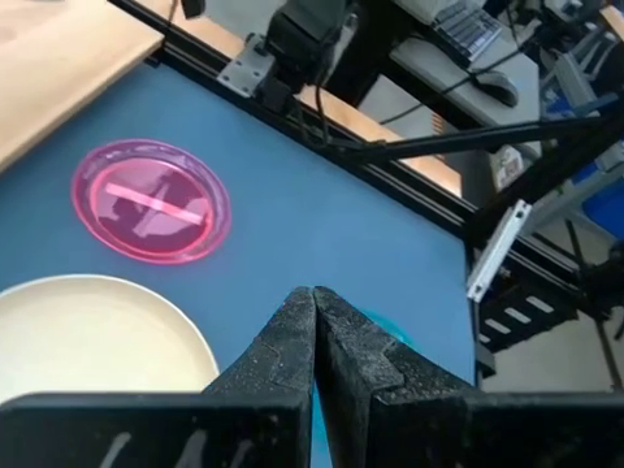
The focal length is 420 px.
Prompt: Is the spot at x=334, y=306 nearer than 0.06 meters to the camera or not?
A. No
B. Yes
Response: A

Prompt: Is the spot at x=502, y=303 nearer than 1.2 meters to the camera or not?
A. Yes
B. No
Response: A

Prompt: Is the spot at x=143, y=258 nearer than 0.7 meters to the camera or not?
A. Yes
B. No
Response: A

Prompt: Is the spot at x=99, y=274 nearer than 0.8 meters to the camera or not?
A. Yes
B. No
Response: A

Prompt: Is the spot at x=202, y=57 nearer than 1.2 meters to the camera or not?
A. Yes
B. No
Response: A

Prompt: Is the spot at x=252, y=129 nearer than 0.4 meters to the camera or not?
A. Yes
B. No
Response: B

